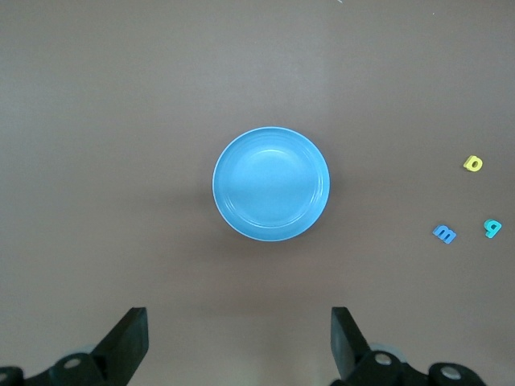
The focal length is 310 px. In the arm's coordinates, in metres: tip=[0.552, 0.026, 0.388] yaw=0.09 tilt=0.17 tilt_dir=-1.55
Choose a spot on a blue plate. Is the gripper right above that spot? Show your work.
Blue plate: at (270, 184)
Where the gripper would land: (256, 176)
Offset right in the image ≈ 0.025 m
Offset up in the image ≈ -0.014 m
Image right, in the arm's axes = (cos(yaw), sin(yaw)) = (cos(0.09), sin(0.09)) = (0.996, 0.090)
Image up, in the arm's axes = (-sin(yaw), cos(yaw)) = (-0.090, 0.996)
Move = offset right × image right + offset up × image up = 0.025 × (0.996, 0.090) + (-0.014) × (-0.090, 0.996) = (0.026, -0.012) m
Target = tip + move = (0.552, 0.026) + (0.026, -0.012) = (0.578, 0.014) m
Distance to move = √(0.026² + (-0.012)²) = 0.029 m
Lined up (within 0.02 m)? 0.029 ≥ 0.02, so no
